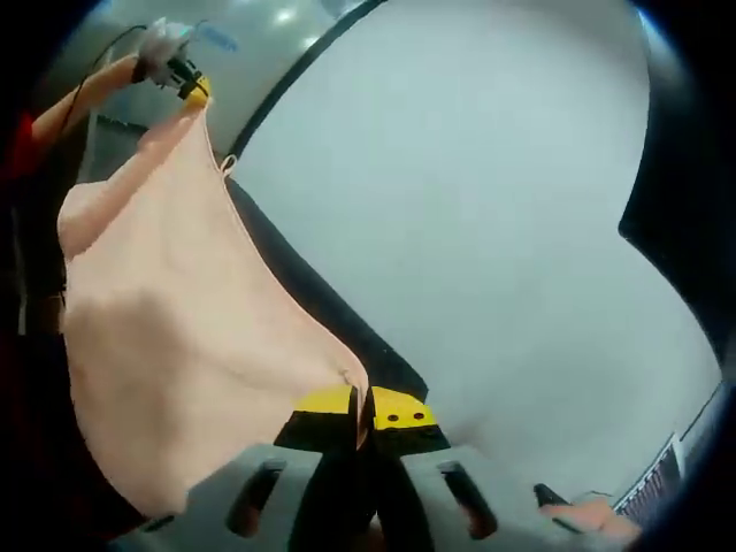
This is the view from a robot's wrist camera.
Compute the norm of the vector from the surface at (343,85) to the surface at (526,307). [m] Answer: Roughly 1.023 m in a straight line.
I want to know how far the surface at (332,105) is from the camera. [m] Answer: It's about 0.775 m away.
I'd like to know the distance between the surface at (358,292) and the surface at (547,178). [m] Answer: About 0.689 m.
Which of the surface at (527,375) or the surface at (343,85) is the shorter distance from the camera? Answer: It's the surface at (527,375).
